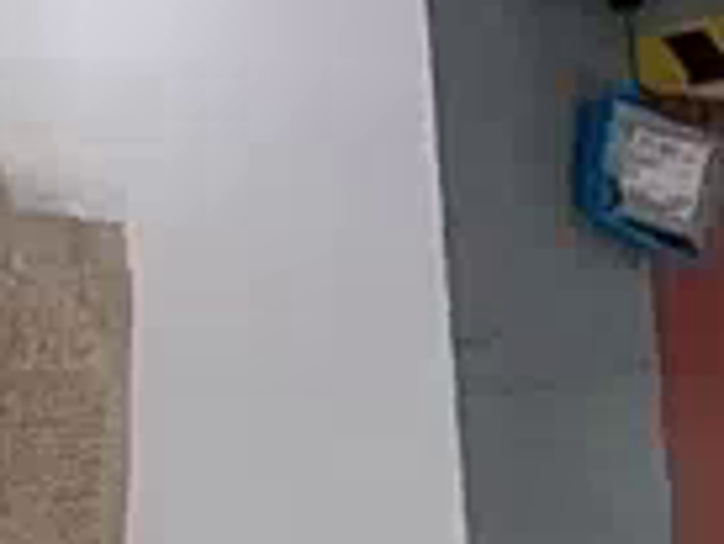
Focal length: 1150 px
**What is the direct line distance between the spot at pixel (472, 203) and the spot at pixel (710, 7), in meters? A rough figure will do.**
0.6

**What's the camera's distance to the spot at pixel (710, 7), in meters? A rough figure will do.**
1.9

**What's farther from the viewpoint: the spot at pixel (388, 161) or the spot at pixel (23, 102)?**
spot at pixel (388, 161)

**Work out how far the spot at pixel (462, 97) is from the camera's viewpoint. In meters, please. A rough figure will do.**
1.7

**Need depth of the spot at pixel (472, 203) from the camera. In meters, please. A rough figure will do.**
1.7

